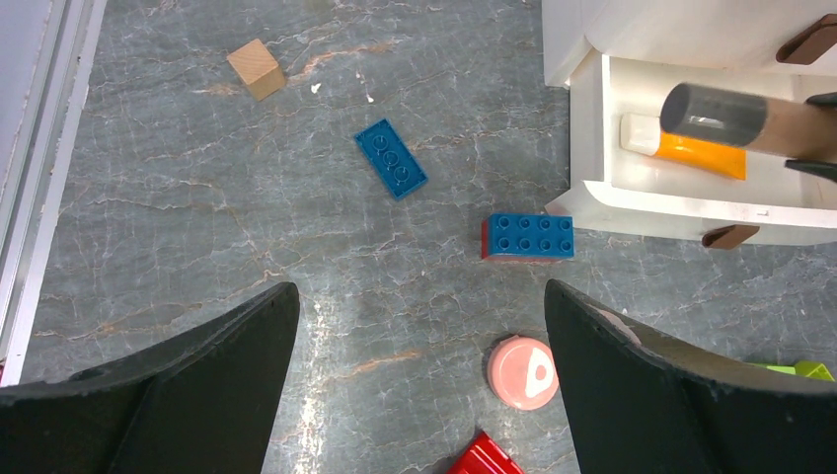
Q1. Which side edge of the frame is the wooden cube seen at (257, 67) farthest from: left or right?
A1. Right.

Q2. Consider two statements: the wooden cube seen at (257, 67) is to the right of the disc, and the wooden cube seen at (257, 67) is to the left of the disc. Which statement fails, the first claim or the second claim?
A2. The first claim.

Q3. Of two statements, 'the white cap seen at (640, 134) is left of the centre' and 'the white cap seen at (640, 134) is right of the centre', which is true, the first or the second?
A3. The second.

